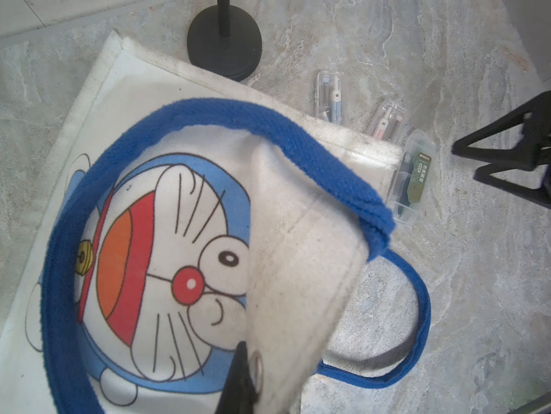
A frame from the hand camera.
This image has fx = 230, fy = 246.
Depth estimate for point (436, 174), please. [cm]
37.8cm.

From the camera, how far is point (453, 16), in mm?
429mm.

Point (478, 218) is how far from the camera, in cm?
37.8cm.

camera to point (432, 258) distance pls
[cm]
35.6cm.

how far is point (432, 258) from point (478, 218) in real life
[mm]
95mm.

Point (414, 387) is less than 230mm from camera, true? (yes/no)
No.

